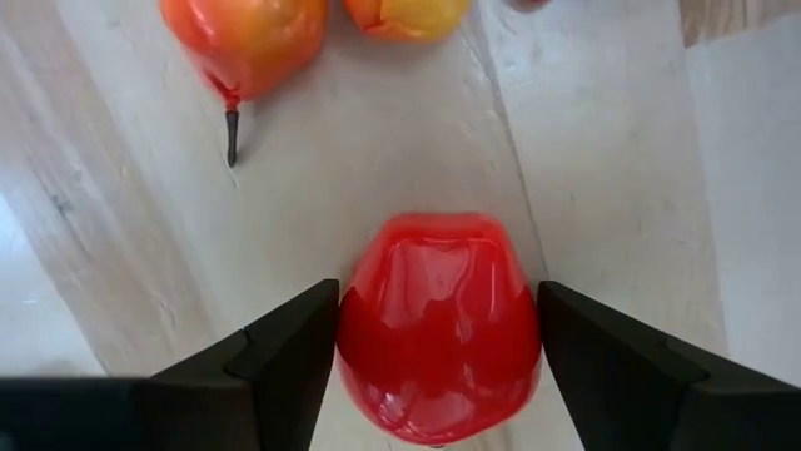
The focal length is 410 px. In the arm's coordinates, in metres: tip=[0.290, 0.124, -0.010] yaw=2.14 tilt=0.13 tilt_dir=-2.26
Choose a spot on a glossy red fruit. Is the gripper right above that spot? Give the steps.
Glossy red fruit: at (438, 327)
Going straight down, the gripper lands at: (441, 297)
Gap right in the picture ≈ -0.002 m
Gap up in the picture ≈ 0.001 m
Picture right, in the arm's axes = (cos(yaw), sin(yaw)) = (cos(2.14), sin(2.14)) = (-0.539, 0.842)
Picture up, in the arm's axes = (-sin(yaw), cos(yaw)) = (-0.842, -0.539)
Move = gap right · picture right + gap up · picture up = -0.002 · (-0.539, 0.842) + 0.001 · (-0.842, -0.539) = (0.000, -0.002) m
New position = tip + move = (0.290, 0.124) + (0.000, -0.002) = (0.290, 0.122) m
Distance to move = √(0.000² + (-0.002)²) = 0.002 m
Lined up (within 0.02 m)? 0.002 < 0.02, so yes
